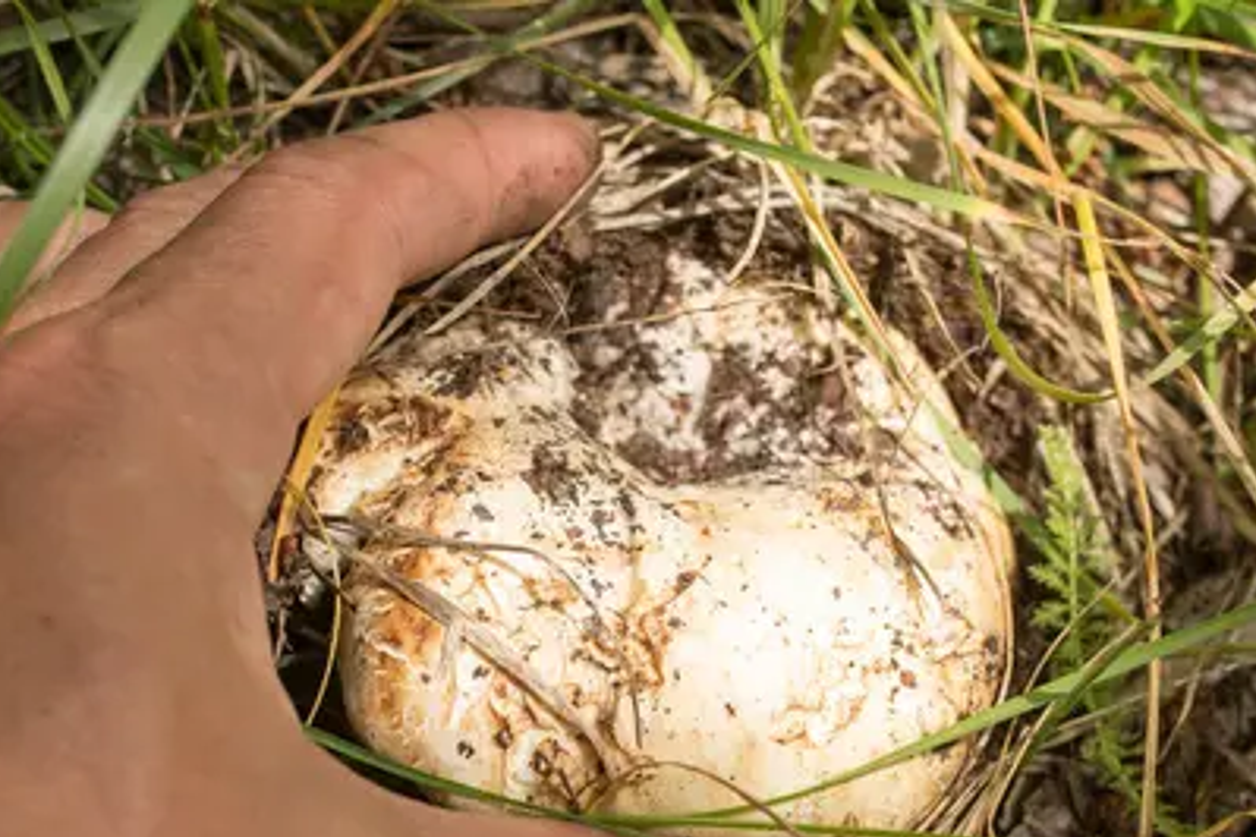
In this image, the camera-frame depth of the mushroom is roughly 12.7 inches.
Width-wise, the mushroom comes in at 3.5 inches.
